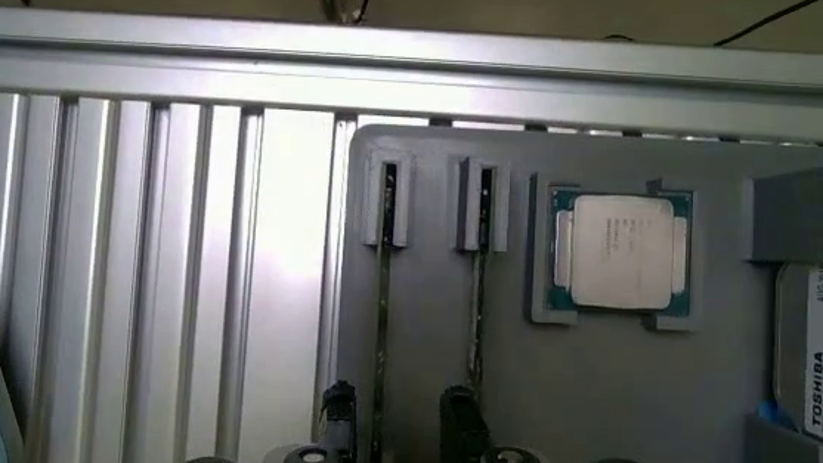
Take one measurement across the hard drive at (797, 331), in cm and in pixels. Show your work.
True size ~ 5.8 cm
Opposite edges: (797, 264), (797, 428)
Apparent size = 428 - 264 = 164 px
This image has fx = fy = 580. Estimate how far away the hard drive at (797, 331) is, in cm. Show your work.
Distance from the camera = focal length * true size / apparent size = 580 * 5.8 / 164 = 20.5 cm
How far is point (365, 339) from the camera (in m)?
0.232
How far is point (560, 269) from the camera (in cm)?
21.8
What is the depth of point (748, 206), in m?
0.228
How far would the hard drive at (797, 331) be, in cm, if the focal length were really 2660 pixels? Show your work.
Distance from the camera = focal length * true size / apparent size = 2660 * 5.8 / 164 = 94.1 cm
